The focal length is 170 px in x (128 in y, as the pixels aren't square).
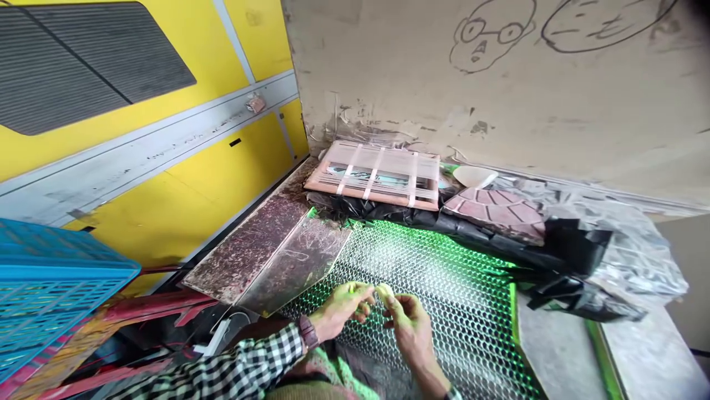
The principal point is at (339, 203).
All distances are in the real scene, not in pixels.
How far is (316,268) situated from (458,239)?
1.146 feet

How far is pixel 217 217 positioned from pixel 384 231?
47.39 inches

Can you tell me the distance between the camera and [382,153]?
47.9 cm

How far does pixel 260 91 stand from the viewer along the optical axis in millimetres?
981

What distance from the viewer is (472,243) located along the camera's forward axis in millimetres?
383

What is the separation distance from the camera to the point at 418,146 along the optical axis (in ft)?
1.59

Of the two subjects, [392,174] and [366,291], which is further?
[392,174]

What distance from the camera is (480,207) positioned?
0.37 meters

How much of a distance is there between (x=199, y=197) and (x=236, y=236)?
761 mm

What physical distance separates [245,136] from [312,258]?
3.426ft

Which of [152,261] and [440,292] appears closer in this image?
[440,292]

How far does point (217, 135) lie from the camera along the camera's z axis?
868mm

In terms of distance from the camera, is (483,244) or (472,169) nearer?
(483,244)

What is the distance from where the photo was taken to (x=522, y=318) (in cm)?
37.6

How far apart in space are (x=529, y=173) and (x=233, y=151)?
127.6 cm

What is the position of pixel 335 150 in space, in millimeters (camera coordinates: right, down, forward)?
(-12, -194, 483)

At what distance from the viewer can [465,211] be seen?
14.42 inches

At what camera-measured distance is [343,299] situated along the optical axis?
12.72 inches

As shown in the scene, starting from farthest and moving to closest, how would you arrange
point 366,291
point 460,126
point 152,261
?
1. point 152,261
2. point 460,126
3. point 366,291

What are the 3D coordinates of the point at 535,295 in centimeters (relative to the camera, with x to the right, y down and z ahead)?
(38.9, 24.1, 34.7)

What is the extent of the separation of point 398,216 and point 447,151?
28.5cm

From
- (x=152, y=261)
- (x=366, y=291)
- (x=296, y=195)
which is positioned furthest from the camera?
(x=152, y=261)

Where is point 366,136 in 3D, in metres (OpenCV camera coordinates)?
(0.075, -0.258, 0.505)
